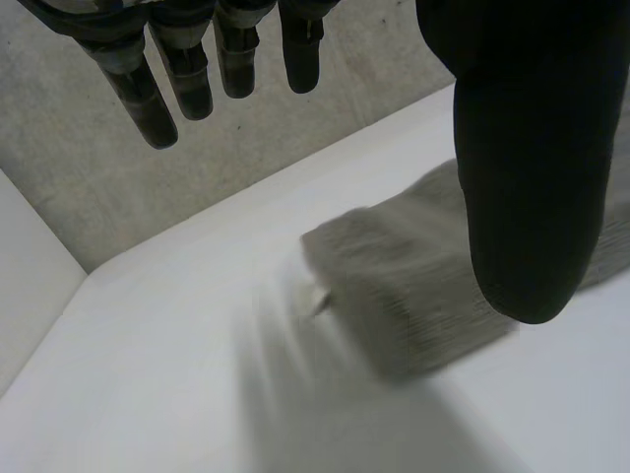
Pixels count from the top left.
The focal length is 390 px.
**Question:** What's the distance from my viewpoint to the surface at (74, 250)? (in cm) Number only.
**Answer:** 66.2

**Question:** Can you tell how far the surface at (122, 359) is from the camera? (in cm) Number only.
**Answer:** 37.3

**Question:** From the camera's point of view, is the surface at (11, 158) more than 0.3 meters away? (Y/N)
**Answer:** Y

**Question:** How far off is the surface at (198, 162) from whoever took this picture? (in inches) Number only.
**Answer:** 26.2

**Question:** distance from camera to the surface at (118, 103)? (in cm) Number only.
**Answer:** 60.9

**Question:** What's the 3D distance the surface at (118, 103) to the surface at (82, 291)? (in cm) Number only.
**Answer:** 29.8

